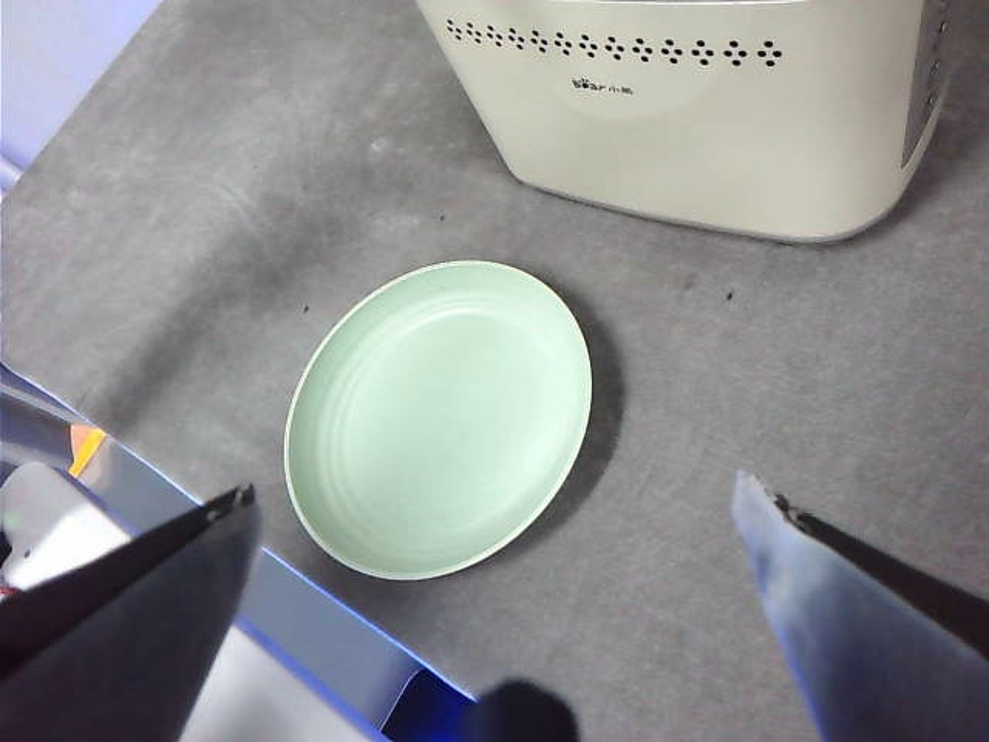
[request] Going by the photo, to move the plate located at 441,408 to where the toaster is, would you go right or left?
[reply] Right
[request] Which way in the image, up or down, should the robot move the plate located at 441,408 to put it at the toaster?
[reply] Up
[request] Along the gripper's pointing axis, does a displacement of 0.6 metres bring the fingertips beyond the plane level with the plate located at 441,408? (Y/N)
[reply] Y
